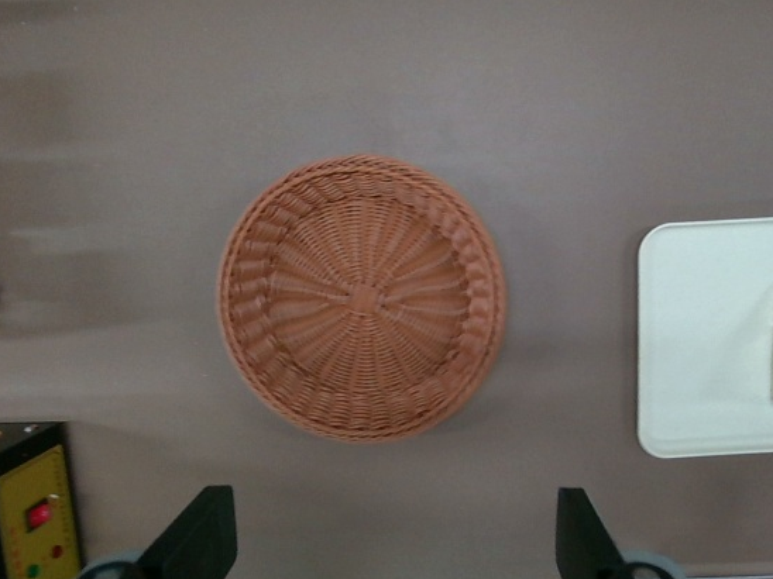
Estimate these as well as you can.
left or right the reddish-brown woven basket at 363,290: Left
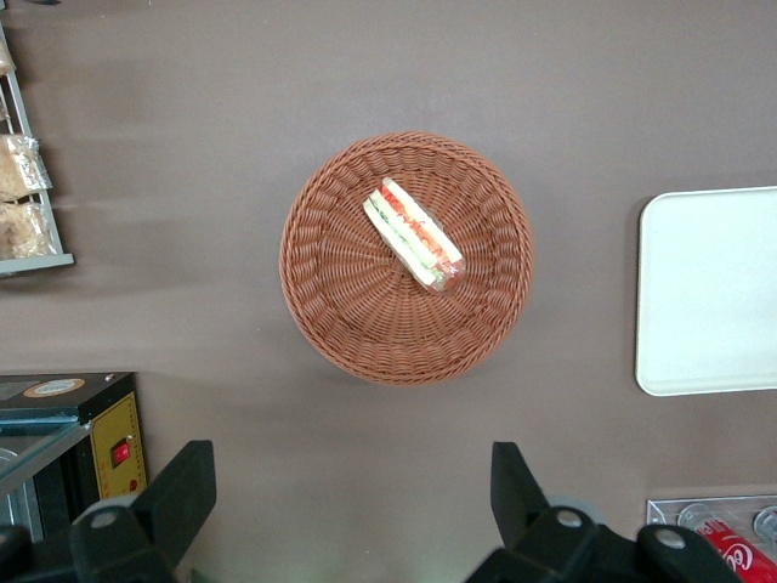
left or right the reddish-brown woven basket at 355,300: Left
